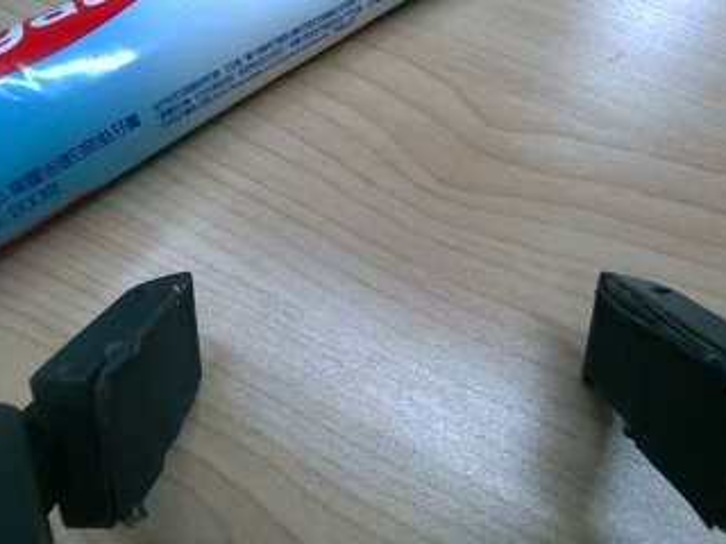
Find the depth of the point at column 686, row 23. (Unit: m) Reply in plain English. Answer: The camera depth at the point at column 686, row 23 is 0.159 m.
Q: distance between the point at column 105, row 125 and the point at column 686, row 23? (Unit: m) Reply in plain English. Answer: From the point at column 105, row 125 to the point at column 686, row 23 it is 0.175 m.
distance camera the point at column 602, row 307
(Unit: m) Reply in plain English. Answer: The camera depth at the point at column 602, row 307 is 0.084 m.
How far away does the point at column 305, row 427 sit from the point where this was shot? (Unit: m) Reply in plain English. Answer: Judging by eye, the point at column 305, row 427 is 0.099 m from the camera.
